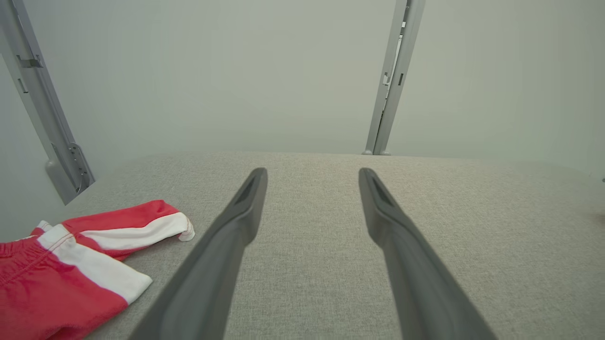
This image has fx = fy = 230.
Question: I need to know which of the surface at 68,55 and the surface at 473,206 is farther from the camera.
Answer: surface at 68,55

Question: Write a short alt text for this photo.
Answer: A robot gripper reaches over a speckled surface with a red and white garment lying at the left.

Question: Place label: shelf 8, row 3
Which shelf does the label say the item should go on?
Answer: The label says it should go on shelf 8.

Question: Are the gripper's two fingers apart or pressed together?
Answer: The two fingers are apart, with a gap between them.

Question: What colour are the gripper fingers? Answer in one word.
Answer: Gray

